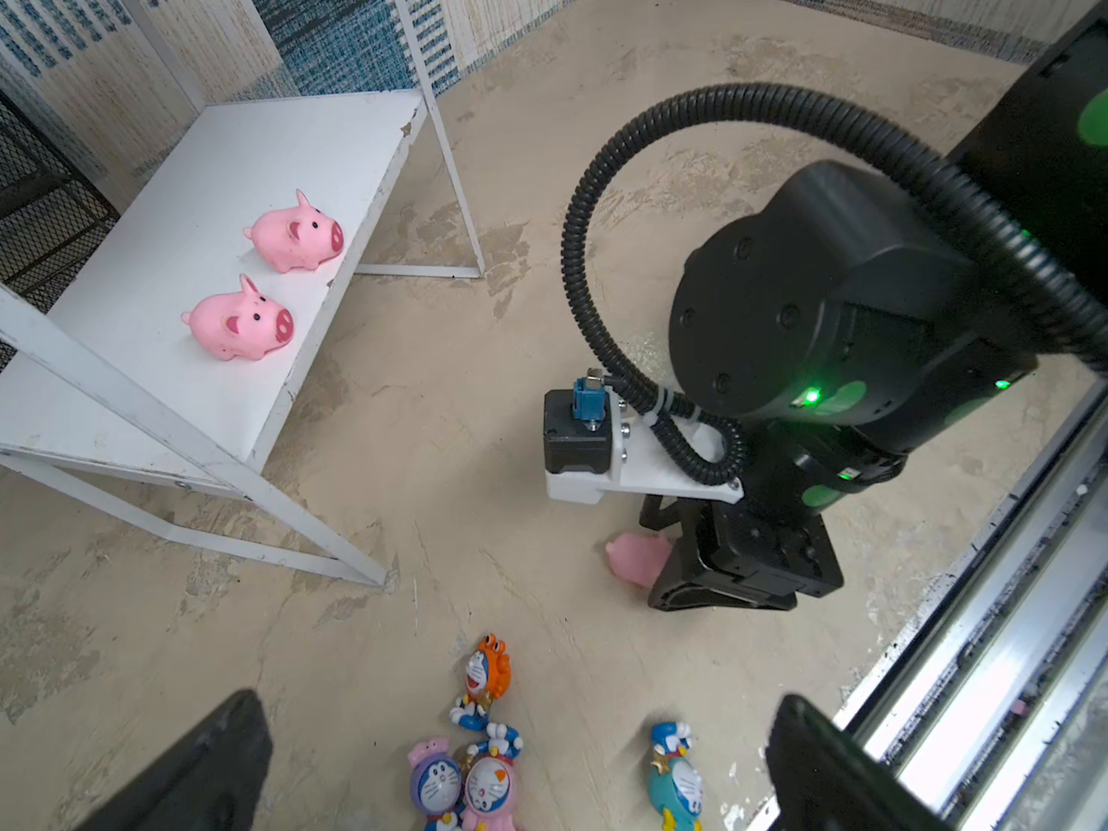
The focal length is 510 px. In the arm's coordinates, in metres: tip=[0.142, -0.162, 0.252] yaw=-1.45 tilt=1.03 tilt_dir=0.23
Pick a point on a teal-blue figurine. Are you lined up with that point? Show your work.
Teal-blue figurine: pixel (678, 772)
Where the gripper would land if lowered straight down: (595, 754)
Error right in the picture ≈ 0.044 m
Error up in the picture ≈ -0.008 m
Picture right, in the arm's axes = (cos(yaw), sin(yaw)) = (cos(-1.45), sin(-1.45)) = (0.121, -0.993)
Picture up, in the arm's axes = (-sin(yaw), cos(yaw)) = (0.993, 0.121)
Move = error right × picture right + error up × picture up = 0.044 × (0.121, -0.993) + (-0.008) × (0.993, 0.121) = (-0.003, -0.045) m
Goal = tip + move = (0.142, -0.162) + (-0.003, -0.045) = (0.139, -0.207) m
Length of the move = √((-0.003)² + (-0.045)²) = 0.045 m
Lined up (within 0.02 m)? 0.045 ≥ 0.02, so no
